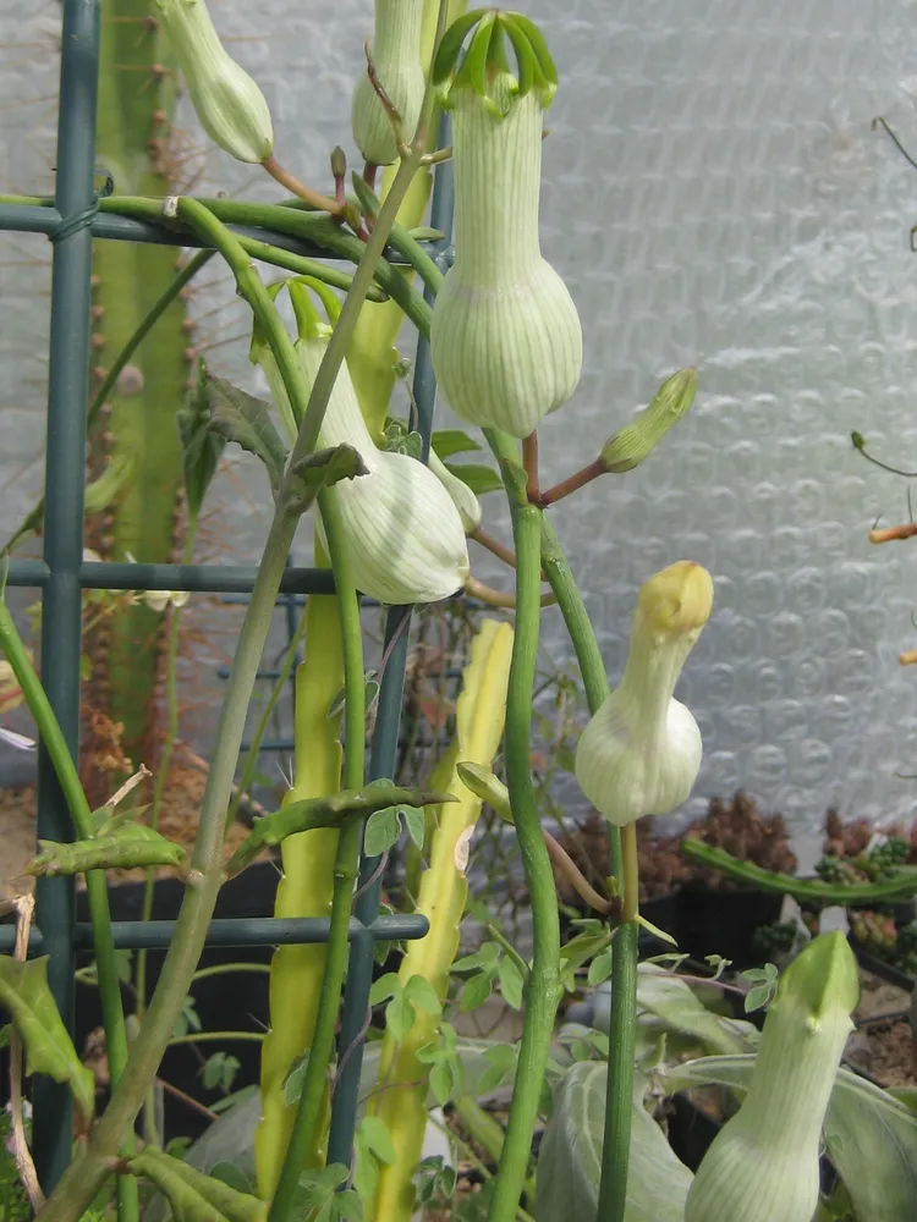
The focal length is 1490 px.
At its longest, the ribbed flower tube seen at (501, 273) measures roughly 2.0 inches.
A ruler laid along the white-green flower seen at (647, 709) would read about 1.6 inches.
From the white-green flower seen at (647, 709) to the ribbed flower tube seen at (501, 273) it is 2.6 inches.
